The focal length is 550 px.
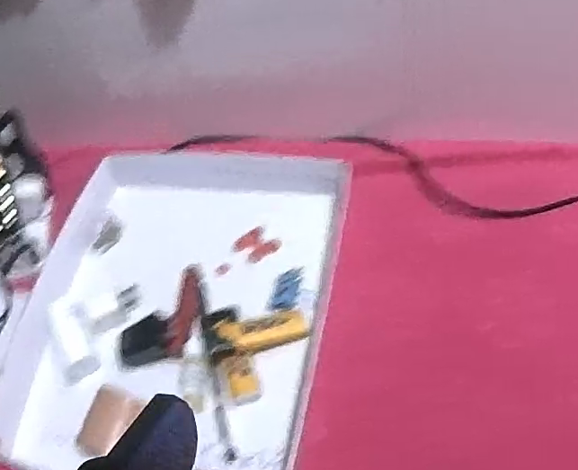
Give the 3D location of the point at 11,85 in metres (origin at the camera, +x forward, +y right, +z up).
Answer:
(0.553, -0.320, 0.163)

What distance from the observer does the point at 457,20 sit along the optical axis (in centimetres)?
43.6

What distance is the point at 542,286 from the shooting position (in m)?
0.417

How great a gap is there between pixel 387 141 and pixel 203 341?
26.9 centimetres

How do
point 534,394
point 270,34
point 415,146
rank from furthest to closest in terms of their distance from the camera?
point 415,146
point 270,34
point 534,394

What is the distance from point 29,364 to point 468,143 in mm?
451

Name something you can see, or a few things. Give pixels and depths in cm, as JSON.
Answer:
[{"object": "white bottle", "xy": [74, 345], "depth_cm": 43.9}, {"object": "tan roll", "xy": [110, 421], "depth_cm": 34.5}, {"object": "red cloth", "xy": [519, 385], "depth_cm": 36.4}, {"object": "black block", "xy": [150, 341], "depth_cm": 41.0}, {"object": "white tray", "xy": [330, 242], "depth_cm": 46.0}]

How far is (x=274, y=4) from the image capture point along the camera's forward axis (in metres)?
0.456

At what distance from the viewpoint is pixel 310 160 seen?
483mm

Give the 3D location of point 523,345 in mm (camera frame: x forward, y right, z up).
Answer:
(385, 175, -84)

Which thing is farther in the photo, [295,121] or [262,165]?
[295,121]

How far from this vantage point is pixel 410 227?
18.80 inches

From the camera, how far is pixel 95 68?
527 mm

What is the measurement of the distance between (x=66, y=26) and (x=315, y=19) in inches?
9.85

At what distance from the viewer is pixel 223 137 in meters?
0.571

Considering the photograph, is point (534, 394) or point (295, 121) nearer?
point (534, 394)

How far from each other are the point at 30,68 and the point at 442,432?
52.9cm

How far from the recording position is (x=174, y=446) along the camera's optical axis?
4.17 inches
